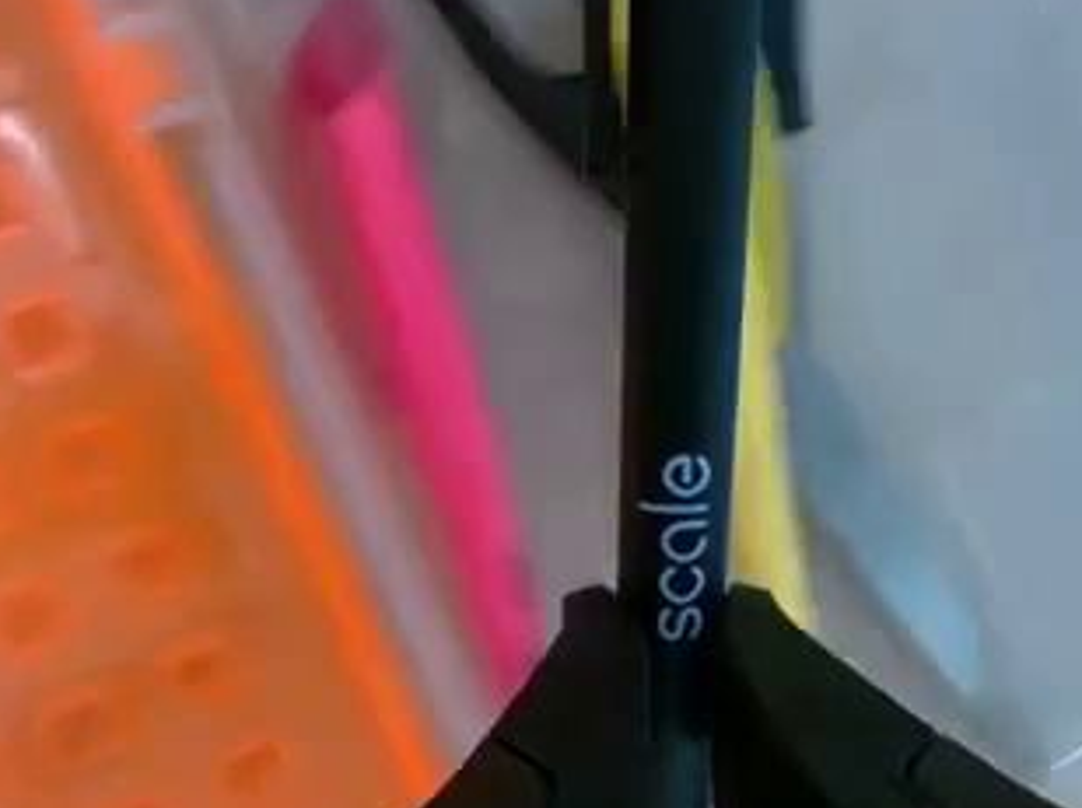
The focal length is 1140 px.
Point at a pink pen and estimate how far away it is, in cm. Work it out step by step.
Pixel: (407, 348)
Edges: (353, 362), (464, 331)
Apparent size = √((464 − 353)² + (362 − 331)²) = 115 px
True size ≈ 1.4 cm
Distance from the camera = focal length × true size ÷ apparent size = 1140 × 1.4 ÷ 115 = 13.9 cm
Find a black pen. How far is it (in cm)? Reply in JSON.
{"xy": [691, 208], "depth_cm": 8.5}
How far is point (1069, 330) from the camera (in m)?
0.170
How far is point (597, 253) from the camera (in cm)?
14.7
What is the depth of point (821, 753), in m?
0.072
